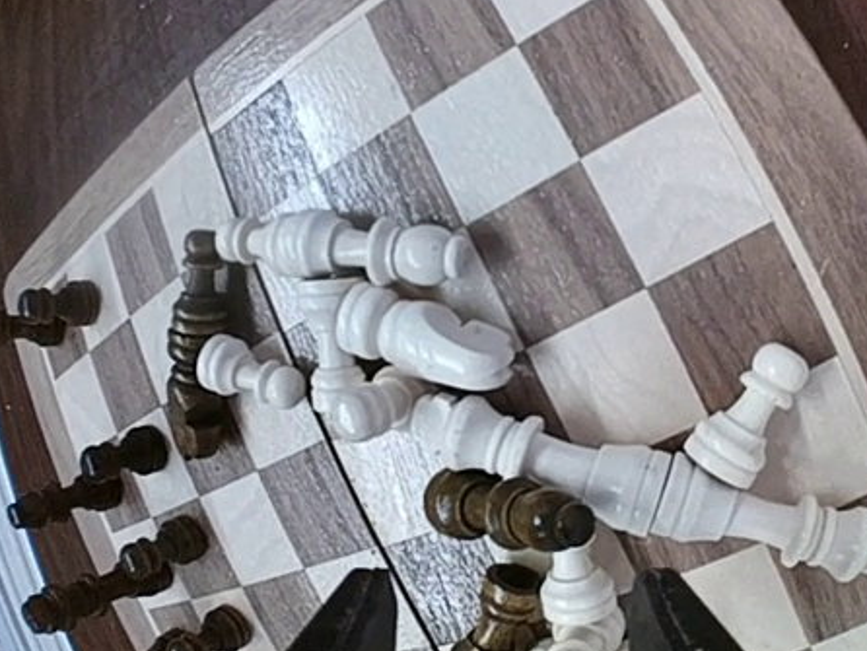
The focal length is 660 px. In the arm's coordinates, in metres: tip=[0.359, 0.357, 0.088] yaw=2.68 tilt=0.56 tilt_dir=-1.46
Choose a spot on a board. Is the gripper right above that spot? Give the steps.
Board: at (498, 70)
Where the gripper would land: (546, 558)
Gap right in the picture: about -0.016 m
Gap up in the picture: about 0.098 m
Picture right, in the arm's axes = (cos(yaw), sin(yaw)) = (cos(2.68), sin(2.68)) = (-0.895, 0.445)
Picture up, in the arm's axes = (-sin(yaw), cos(yaw)) = (-0.445, -0.895)
Move = gap right * picture right + gap up * picture up = -0.016 * (-0.895, 0.445) + 0.098 * (-0.445, -0.895) = (-0.029, -0.095) m
Target = tip + move = (0.359, 0.357) + (-0.029, -0.095) = (0.330, 0.262) m
Distance to move = sqrt((-0.029)^2 + (-0.095)^2) = 0.099 m
Lined up (within 0.02 m)? 0.099 >= 0.02, so no
